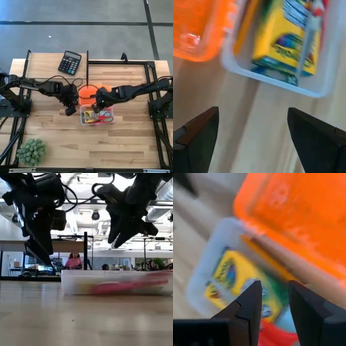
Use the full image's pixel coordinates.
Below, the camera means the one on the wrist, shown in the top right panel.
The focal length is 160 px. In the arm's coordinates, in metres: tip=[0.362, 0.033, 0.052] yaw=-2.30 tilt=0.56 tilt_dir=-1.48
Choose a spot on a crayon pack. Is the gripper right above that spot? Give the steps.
Crayon pack: pixel (286, 45)
Going straight down, the gripper lands at: (228, 108)
Gap right in the picture ≈ 0.060 m
Gap up in the picture ≈ 0.068 m
Picture right, in the arm's axes = (cos(yaw), sin(yaw)) = (cos(-2.30), sin(-2.30)) = (-0.666, -0.746)
Picture up, in the arm's axes = (-sin(yaw), cos(yaw)) = (0.746, -0.666)
Move = gap right · picture right + gap up · picture up = 0.060 · (-0.666, -0.746) + 0.068 · (0.746, -0.666) = (0.011, -0.090) m
Target = tip + move = (0.362, 0.033) + (0.011, -0.090) = (0.373, -0.057) m
Length of the move = √(0.011² + (-0.090)²) = 0.091 m
Lined up (within 0.02 m)? 0.091 ≥ 0.02, so no
